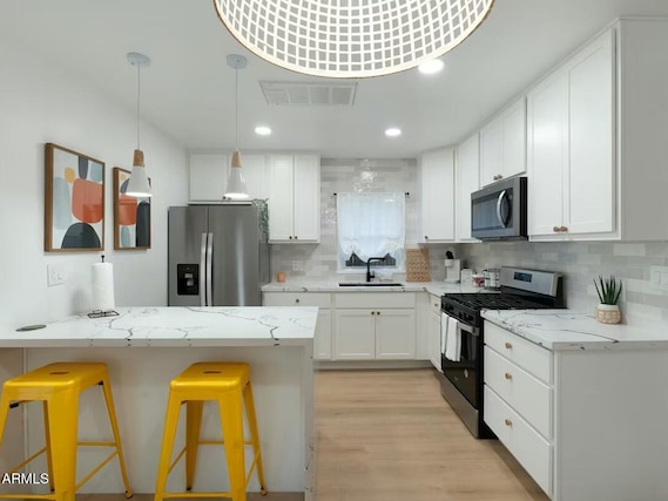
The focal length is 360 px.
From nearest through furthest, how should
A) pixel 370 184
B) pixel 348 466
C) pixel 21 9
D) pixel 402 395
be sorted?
pixel 21 9, pixel 348 466, pixel 402 395, pixel 370 184

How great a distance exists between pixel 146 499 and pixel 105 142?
2205 mm

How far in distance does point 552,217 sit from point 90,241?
2.87 meters

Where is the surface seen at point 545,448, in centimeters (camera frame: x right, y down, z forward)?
(103, 96, 176)

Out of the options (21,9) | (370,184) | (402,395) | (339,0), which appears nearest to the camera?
(339,0)

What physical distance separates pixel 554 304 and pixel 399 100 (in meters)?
1.80

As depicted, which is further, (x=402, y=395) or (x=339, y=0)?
(x=402, y=395)

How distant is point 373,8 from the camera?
0.59 meters

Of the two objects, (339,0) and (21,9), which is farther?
(21,9)

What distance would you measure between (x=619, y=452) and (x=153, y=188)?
11.9ft

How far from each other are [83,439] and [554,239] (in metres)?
2.82

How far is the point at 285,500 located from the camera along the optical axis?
186 cm

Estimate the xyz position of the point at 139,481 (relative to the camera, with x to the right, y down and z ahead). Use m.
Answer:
(-1.01, 1.20, 1.90)

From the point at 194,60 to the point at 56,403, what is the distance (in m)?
1.83

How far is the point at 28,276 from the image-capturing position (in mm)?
1916

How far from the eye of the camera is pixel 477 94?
8.23 ft

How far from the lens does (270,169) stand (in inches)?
157

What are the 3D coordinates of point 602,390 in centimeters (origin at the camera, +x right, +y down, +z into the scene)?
(127, 66, 171)

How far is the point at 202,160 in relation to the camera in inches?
156

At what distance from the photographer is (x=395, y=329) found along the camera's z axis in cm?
375

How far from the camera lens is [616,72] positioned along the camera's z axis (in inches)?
67.0

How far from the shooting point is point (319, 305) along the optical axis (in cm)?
375

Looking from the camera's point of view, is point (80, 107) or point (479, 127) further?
point (479, 127)
